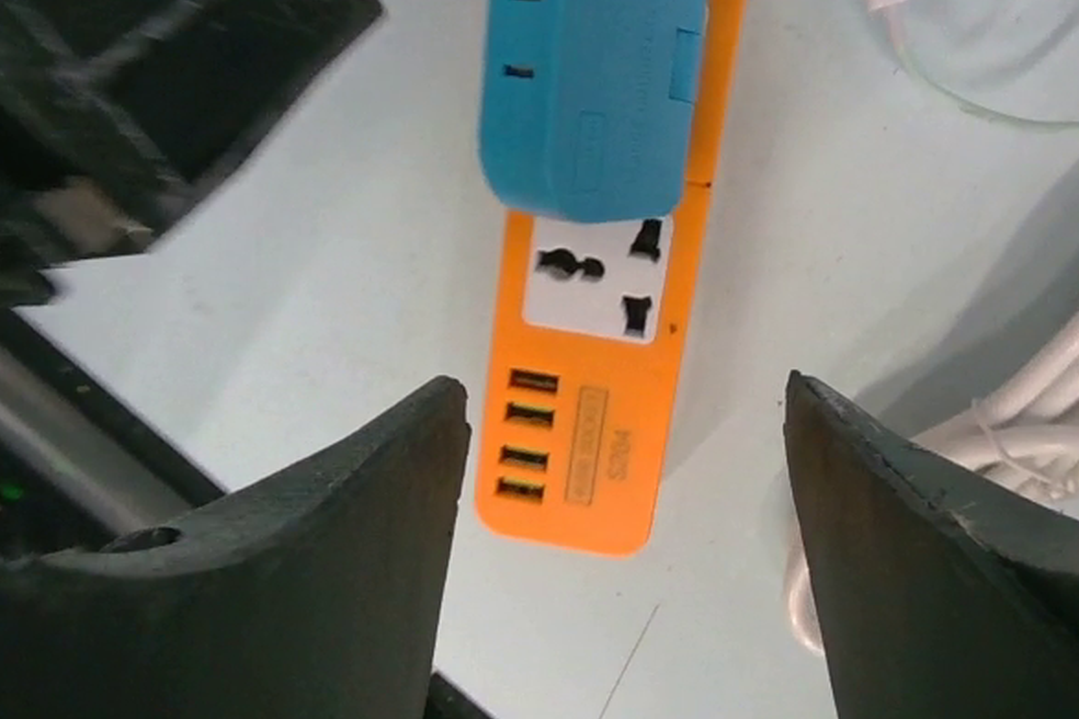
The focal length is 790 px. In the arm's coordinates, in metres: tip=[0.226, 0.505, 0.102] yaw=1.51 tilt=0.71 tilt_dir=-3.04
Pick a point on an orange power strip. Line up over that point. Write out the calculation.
Orange power strip: pixel (596, 287)
Where the gripper would land: (654, 330)
Offset right in the picture ≈ -0.014 m
Offset up in the picture ≈ 0.011 m
Picture right, in the arm's axes = (cos(yaw), sin(yaw)) = (cos(1.51), sin(1.51)) = (0.061, 0.998)
Picture up, in the arm's axes = (-sin(yaw), cos(yaw)) = (-0.998, 0.061)
Move = offset right * picture right + offset up * picture up = -0.014 * (0.061, 0.998) + 0.011 * (-0.998, 0.061) = (-0.012, -0.013) m
Target = tip + move = (0.226, 0.505) + (-0.012, -0.013) = (0.214, 0.492) m
Distance to move = sqrt((-0.012)^2 + (-0.013)^2) = 0.018 m
Lined up before moving (within 0.02 m)? 0.018 < 0.02, so yes
